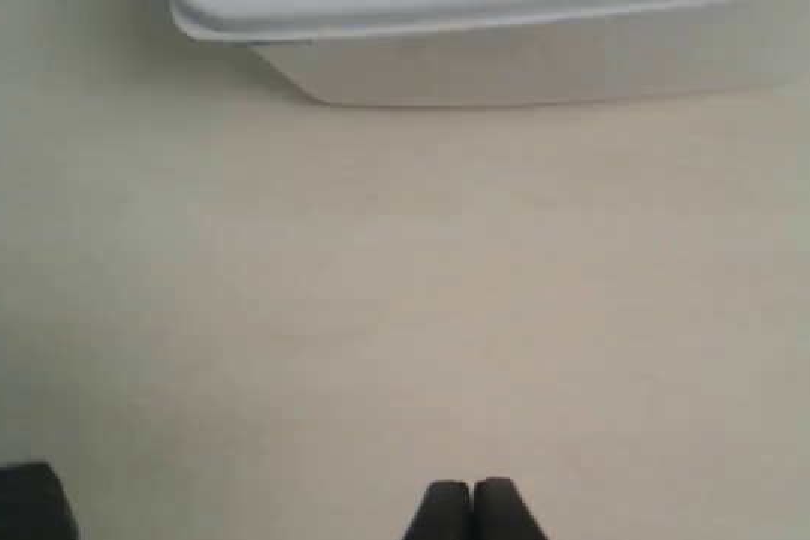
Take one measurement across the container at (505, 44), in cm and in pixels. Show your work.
Actual size ≈ 14.0 cm
Edge pixels: (257, 53), (783, 53)
Size in pixels = 783 − 257 = 526 px
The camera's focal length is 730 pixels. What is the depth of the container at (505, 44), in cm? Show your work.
Depth = focal length × actual size / size in pixels = 730 × 14.0 / 526 = 19.4 cm
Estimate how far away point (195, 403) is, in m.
0.25
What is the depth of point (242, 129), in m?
0.26
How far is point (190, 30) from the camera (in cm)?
19.9
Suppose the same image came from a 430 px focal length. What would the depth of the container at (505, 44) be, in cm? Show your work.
Depth = focal length × actual size / size in pixels = 430 × 14.0 / 526 = 11.4 cm
